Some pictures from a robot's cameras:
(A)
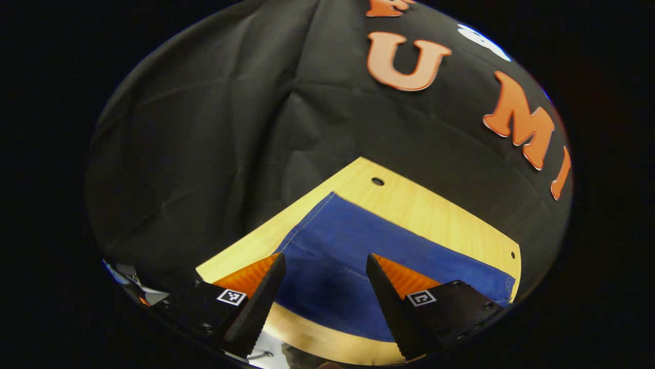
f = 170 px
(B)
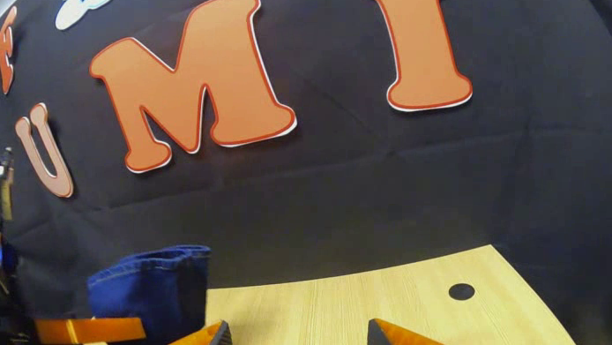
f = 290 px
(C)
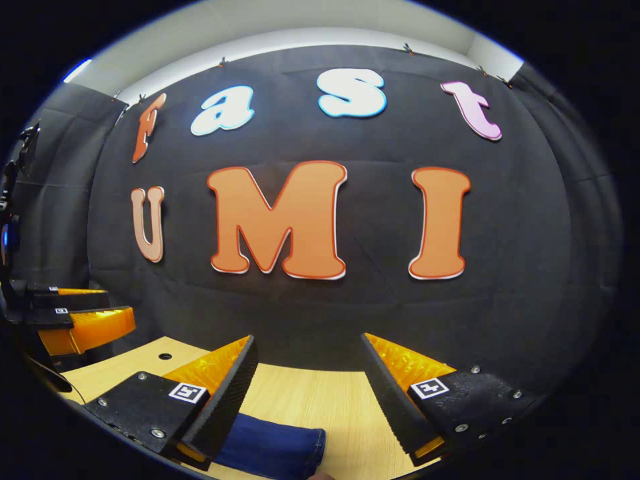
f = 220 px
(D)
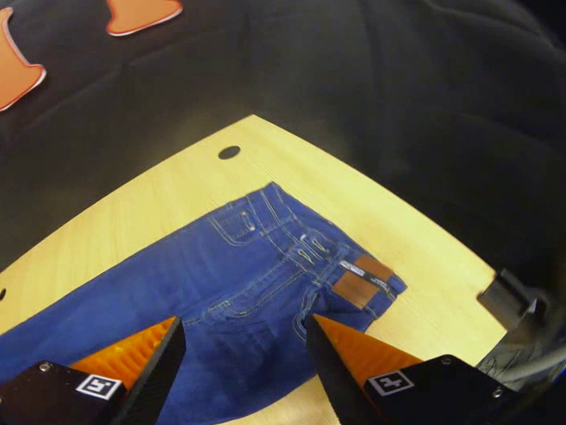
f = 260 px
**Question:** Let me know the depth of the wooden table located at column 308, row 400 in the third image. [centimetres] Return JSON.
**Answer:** {"result_cm": 43.2}

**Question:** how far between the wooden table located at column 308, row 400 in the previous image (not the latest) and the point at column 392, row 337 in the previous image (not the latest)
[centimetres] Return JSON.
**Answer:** {"result_cm": 31.5}

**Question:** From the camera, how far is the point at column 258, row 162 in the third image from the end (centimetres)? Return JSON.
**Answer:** {"result_cm": 52.4}

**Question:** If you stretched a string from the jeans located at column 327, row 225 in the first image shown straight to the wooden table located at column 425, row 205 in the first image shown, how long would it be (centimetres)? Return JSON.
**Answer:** {"result_cm": 41.0}

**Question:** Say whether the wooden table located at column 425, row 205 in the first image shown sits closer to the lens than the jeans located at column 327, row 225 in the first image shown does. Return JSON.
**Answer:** {"result": false}

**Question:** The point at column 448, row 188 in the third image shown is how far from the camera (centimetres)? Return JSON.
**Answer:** {"result_cm": 47.6}

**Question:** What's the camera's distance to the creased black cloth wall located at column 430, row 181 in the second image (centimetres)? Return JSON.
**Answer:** {"result_cm": 51.9}

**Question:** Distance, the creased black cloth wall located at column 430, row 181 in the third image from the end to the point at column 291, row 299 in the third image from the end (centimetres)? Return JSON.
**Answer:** {"result_cm": 41.9}

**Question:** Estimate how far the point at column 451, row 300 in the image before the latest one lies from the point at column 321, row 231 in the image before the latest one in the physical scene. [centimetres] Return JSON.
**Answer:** {"result_cm": 42.7}

